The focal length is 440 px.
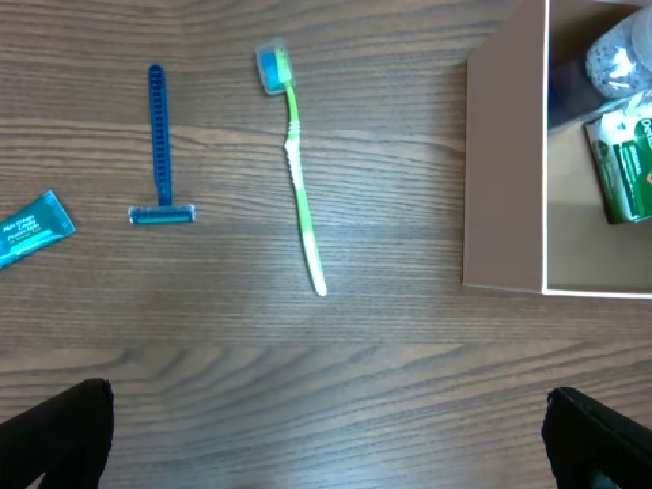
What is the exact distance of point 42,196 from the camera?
30.2 centimetres

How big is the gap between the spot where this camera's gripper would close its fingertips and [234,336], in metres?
0.237

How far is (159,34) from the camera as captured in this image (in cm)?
32.3

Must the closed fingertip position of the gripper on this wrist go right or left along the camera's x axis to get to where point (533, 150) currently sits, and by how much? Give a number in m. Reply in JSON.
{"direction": "right", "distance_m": 0.121}

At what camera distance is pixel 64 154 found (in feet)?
1.018

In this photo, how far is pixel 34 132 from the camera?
0.308m

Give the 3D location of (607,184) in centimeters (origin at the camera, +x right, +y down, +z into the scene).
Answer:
(22.8, -4.9, 35.2)

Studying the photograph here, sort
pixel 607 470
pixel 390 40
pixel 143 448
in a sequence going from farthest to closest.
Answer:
pixel 390 40 → pixel 143 448 → pixel 607 470

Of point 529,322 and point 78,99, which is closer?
point 78,99

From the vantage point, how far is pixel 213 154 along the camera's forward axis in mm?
324

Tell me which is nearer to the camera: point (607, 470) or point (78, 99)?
point (607, 470)

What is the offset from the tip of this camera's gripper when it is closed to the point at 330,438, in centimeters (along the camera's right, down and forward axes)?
(0.3, 11.0, 23.1)

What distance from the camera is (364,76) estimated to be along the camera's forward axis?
1.125ft

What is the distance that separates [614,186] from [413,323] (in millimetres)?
196

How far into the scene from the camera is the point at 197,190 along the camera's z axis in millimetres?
322

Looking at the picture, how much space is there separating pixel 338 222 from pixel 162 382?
17.1 centimetres

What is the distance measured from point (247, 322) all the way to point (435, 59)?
253 mm

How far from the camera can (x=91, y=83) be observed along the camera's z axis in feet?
1.034

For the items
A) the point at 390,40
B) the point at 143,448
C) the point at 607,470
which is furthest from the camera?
the point at 390,40

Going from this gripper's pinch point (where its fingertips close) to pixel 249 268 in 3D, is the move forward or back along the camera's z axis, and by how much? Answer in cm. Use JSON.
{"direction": "forward", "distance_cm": 22.9}

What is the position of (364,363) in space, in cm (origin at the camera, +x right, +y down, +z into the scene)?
(2.9, 9.0, 33.2)

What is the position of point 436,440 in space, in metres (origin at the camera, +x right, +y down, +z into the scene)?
(0.085, 0.151, 0.337)

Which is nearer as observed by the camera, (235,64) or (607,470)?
(607,470)

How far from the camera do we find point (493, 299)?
34.9 cm

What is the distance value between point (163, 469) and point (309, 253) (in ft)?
0.602

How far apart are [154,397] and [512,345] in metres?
0.274

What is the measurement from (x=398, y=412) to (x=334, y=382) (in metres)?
0.055
